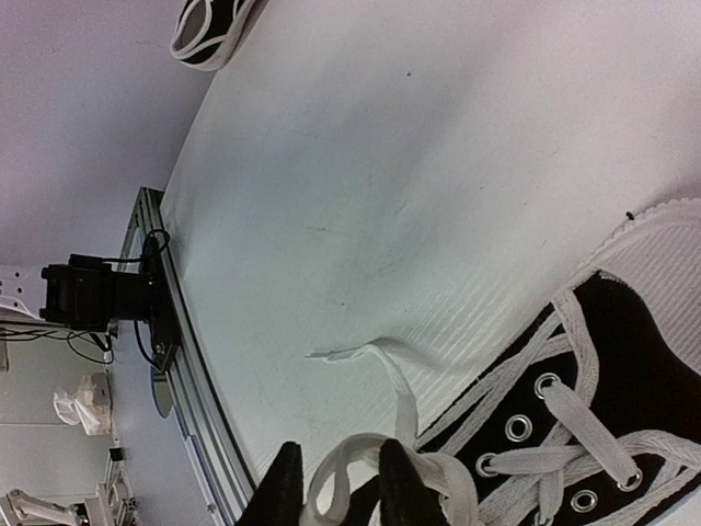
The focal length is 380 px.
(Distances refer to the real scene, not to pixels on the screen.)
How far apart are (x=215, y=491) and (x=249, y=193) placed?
0.30 m

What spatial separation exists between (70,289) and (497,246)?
0.43m

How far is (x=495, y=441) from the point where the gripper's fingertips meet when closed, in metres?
0.05

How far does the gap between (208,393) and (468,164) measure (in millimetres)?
321

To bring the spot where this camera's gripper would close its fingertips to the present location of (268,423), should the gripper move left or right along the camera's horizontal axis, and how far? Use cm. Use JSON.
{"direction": "left", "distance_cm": 6.2}

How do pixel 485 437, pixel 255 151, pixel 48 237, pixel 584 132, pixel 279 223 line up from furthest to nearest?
pixel 48 237 > pixel 255 151 > pixel 279 223 > pixel 584 132 > pixel 485 437

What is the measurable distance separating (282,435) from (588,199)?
25.7 centimetres

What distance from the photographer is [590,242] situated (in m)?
0.14

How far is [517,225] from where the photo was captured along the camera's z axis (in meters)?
0.16

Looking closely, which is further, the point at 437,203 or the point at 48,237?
the point at 48,237

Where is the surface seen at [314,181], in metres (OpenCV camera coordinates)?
(-0.020, -0.060, 0.270)

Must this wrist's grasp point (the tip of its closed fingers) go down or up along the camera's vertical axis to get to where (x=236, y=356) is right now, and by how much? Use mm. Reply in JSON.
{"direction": "down", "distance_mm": 33}

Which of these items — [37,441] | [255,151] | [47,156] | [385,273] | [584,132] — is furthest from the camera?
[37,441]

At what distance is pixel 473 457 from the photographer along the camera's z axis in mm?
103

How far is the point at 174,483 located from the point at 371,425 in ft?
1.22

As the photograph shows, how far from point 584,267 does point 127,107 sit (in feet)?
1.83

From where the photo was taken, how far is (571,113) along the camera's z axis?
0.14 meters

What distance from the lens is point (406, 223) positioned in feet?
0.68

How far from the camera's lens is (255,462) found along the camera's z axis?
0.29m

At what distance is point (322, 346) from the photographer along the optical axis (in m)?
0.25

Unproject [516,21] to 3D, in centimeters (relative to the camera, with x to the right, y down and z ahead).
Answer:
(9.5, -13.2, 16.2)

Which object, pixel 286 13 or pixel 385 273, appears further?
pixel 286 13

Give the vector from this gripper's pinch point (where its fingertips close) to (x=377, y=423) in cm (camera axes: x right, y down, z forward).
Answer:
(1.8, 4.2, 11.3)

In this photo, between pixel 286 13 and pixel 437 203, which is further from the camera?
pixel 286 13

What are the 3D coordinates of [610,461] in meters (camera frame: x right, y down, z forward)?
(0.078, 0.057, 0.080)

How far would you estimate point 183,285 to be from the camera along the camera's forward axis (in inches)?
17.36

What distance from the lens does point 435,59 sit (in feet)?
0.66
